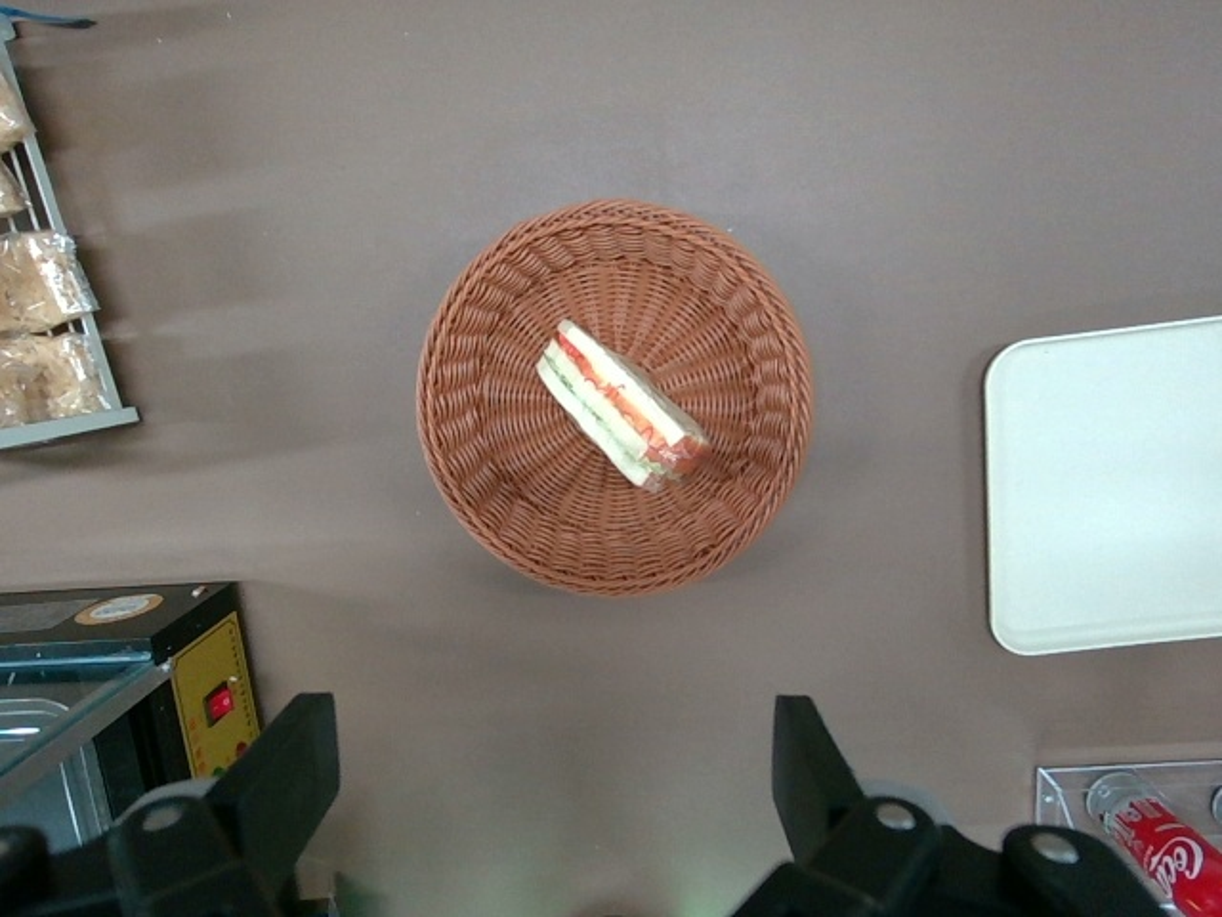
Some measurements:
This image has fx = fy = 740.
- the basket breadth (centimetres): 29.0
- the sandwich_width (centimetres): 5.5
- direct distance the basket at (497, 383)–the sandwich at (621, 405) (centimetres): 13.6
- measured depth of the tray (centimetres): 59.8
